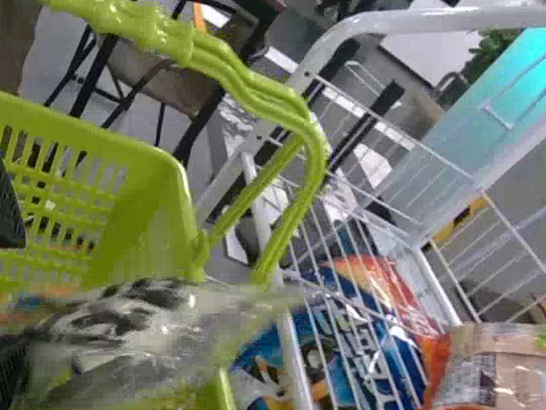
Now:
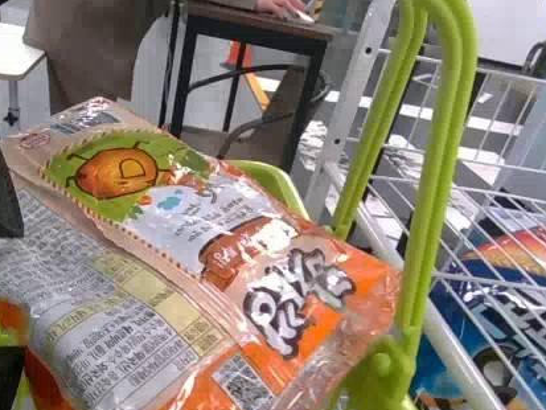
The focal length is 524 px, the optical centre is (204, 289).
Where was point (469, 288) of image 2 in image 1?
[318, 290]
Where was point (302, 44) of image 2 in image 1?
[252, 5]
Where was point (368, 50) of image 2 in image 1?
[304, 74]
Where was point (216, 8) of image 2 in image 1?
out of view
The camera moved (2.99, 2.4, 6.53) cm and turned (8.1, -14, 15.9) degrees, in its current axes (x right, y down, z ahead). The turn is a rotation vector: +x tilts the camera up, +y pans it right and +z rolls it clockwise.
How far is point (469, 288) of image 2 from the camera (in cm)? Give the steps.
Same point in image 1: (318, 290)
Lens distortion: small
Corrected for the turn = (318, 290) rotated by (-8.1, 14, -15.9) degrees = (468, 314)
Parallax in y = 314 − 288 = 26 px
Pixels from centre = 314 − 289 = 25 px
Depth = (focal length × move down − pixels from centre × move ahead) ÷ parallax = (524 × 2.4 − 25 × 6.53) ÷ 26 = (1257.6 − 163.25) ÷ 26 = 1094.35 ÷ 26 = 42.1 cm
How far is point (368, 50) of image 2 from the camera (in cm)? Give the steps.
Same point in image 1: (304, 74)
Lens distortion: small
Corrected for the turn = (304, 74) rotated by (-8.1, 14, -15.9) degrees = (380, 108)
Parallax in y = 108 − 50 = 58 px
Pixels from centre = 108 − 289 = -181 px
Depth = (focal length × move down − pixels from centre × move ahead) ÷ parallax = (524 × 2.4 − (-181) × 6.53) ÷ 58 = (1257.6 − (-1181.93)) ÷ 58 = 2439.53 ÷ 58 = 42.1 cm
